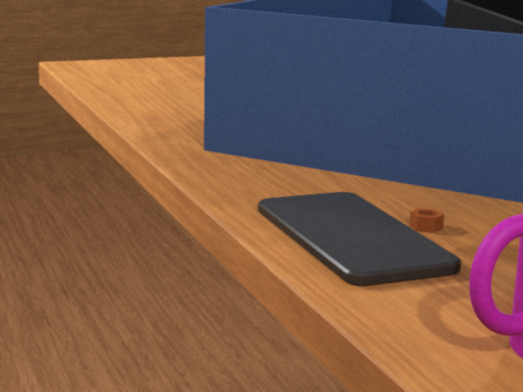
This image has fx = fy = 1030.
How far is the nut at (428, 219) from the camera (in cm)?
65.5
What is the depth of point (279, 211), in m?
0.682
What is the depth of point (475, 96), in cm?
74.4
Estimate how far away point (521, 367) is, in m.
0.485
